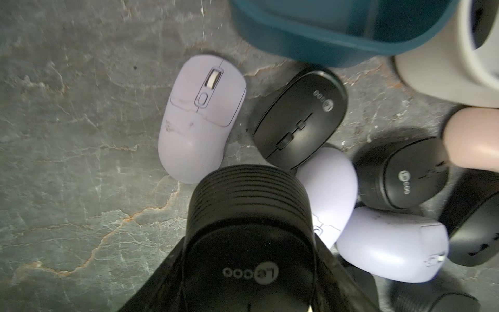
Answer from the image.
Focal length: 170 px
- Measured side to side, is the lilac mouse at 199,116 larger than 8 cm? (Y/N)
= N
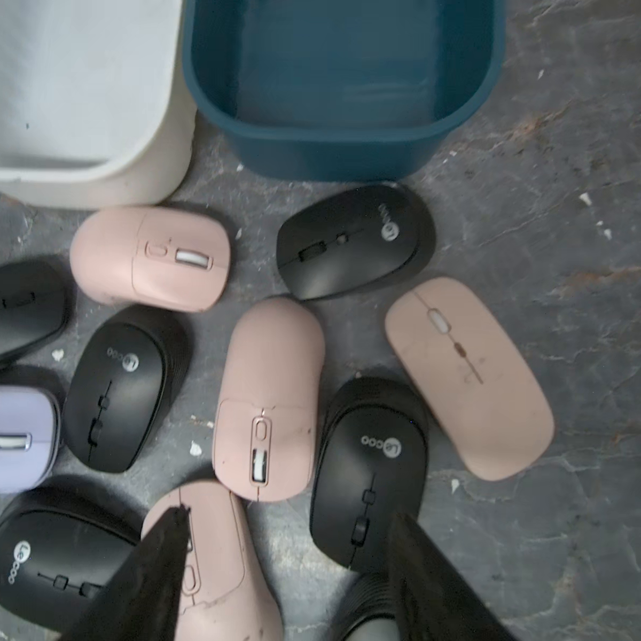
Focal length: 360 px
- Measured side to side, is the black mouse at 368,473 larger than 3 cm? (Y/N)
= Y
